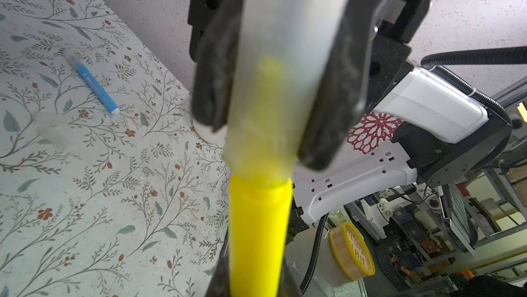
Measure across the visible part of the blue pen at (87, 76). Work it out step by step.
True size ≈ 13.6 cm
Edge pixels: (66, 51), (118, 114)
Apparent size = √((118 - 66)² + (114 - 51)²) = 82 px
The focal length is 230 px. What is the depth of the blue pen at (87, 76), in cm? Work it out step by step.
Depth = focal length · true size / apparent size = 230 · 13.6 / 82 = 38.1 cm
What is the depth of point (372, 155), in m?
0.398
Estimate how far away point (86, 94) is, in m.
0.391
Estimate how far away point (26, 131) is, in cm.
29.4
